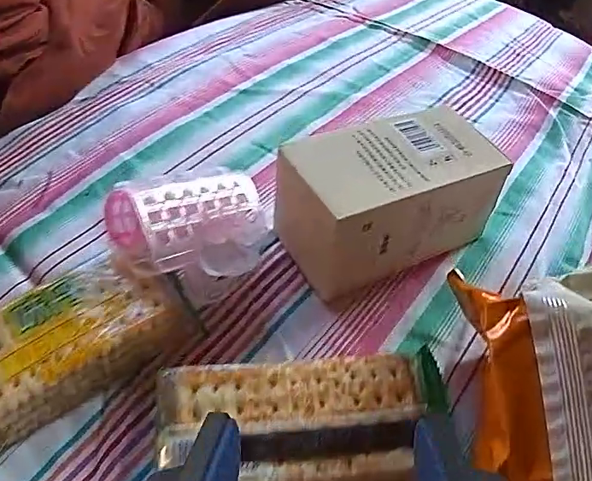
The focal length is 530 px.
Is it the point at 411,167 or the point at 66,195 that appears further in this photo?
the point at 66,195

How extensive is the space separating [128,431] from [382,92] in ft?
0.917

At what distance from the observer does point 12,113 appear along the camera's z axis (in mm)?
289

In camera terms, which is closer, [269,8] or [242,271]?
[242,271]

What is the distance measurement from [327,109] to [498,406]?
0.235 meters

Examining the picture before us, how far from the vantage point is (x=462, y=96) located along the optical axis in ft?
1.213

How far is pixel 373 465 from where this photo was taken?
0.160 metres

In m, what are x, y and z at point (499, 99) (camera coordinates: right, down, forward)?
(0.155, -0.112, 0.376)

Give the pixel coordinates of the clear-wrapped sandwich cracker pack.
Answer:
(290, 390)

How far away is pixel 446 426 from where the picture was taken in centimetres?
10.6

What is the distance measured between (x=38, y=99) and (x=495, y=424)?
1.030 ft

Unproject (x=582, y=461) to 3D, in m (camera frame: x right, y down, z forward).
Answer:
(0.089, 0.068, 0.136)

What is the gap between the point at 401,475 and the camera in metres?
0.159

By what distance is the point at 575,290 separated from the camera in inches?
6.84

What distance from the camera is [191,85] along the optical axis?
347 millimetres

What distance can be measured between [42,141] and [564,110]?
14.85 inches

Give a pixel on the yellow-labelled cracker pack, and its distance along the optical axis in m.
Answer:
(64, 348), 0.182 m

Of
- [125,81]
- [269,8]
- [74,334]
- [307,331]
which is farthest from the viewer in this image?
[269,8]

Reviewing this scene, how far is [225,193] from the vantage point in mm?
231
